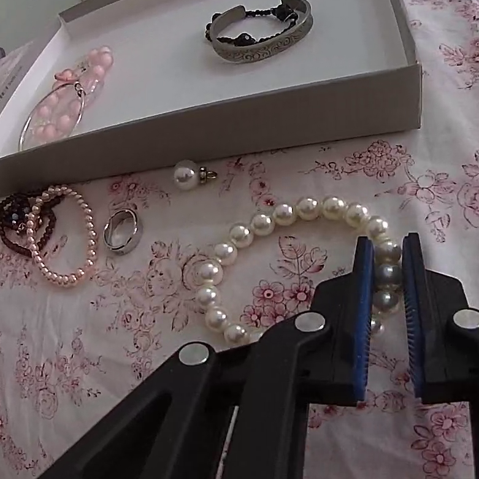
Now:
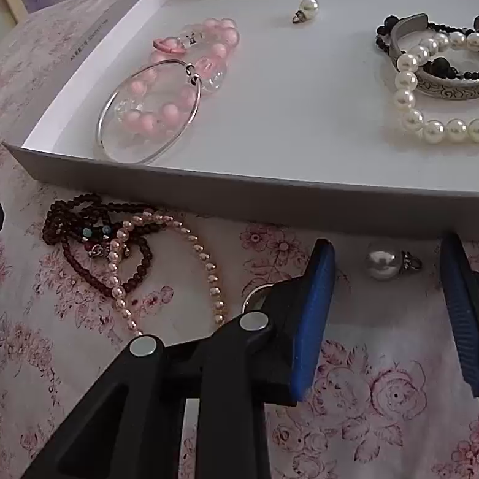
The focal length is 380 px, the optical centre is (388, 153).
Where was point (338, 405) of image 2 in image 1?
[161, 287]
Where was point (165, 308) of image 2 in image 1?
[62, 250]
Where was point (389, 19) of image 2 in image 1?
[215, 16]
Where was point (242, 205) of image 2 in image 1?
[100, 158]
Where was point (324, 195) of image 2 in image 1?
[135, 130]
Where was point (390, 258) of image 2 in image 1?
[190, 172]
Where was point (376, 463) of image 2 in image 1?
[186, 330]
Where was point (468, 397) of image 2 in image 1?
[251, 267]
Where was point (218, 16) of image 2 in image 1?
[99, 45]
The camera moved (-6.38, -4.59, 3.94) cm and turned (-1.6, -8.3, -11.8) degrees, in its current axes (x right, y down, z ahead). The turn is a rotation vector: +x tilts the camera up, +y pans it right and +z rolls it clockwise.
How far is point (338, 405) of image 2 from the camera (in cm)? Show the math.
Same point in image 1: (161, 287)
Lens distortion: too large to triangulate
Estimated depth ≈ 9.7 cm
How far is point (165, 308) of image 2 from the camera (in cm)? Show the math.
Same point in image 1: (62, 250)
Lens distortion: too large to triangulate
Estimated depth ≈ 11.6 cm
